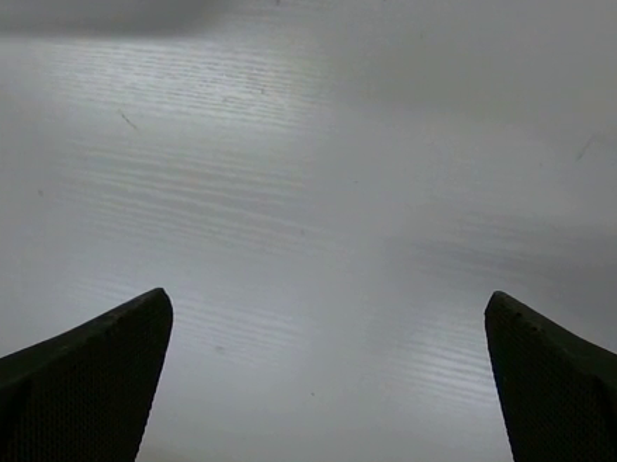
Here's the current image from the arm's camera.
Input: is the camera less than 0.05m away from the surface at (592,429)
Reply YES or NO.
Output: NO
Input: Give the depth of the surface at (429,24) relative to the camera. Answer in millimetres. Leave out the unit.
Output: 276
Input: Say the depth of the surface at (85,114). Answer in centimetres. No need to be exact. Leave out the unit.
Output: 32
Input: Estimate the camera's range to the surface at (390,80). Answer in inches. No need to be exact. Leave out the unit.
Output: 11
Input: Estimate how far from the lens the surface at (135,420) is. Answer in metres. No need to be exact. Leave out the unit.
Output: 0.13
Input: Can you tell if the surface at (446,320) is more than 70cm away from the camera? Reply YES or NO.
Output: NO
